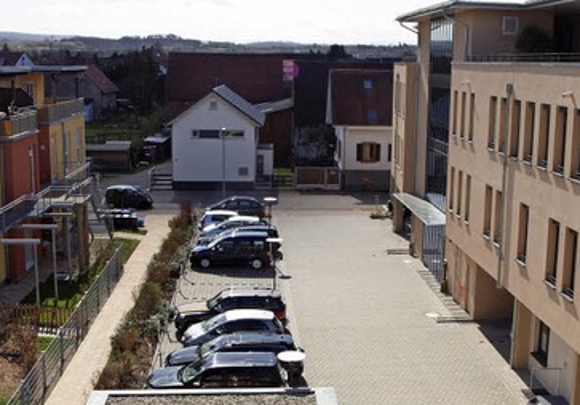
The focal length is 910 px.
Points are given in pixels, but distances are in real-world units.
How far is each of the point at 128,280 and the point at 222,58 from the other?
41848 millimetres

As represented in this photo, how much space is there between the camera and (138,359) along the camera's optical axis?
22252 millimetres

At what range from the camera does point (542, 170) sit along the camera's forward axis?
67.0 feet

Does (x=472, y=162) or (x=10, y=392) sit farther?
(x=472, y=162)

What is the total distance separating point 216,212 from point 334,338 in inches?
675

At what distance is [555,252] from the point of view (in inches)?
779

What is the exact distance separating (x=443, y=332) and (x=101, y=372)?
10400mm

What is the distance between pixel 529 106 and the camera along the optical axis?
21529mm

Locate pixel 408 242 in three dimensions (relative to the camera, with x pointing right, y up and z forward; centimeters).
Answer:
(528, -178, 4018)

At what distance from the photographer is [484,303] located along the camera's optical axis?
2774 cm

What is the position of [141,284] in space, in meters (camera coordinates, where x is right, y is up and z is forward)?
(-5.16, -2.85, 31.78)

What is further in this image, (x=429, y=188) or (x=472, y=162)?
(x=429, y=188)

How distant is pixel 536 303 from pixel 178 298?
1390 cm

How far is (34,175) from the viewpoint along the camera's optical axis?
33.9 meters

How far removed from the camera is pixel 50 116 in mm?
35317

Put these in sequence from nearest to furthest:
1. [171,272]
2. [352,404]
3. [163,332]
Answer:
[352,404] < [163,332] < [171,272]

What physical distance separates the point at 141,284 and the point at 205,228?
28.6ft

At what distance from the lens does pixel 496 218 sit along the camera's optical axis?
24331 millimetres

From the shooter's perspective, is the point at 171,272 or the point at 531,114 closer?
the point at 531,114

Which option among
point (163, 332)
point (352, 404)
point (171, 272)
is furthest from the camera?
point (171, 272)

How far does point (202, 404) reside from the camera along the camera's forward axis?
15.0 metres

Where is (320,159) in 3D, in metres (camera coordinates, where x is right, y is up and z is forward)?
(2.09, 2.94, 62.16)

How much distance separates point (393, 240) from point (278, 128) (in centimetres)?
2676
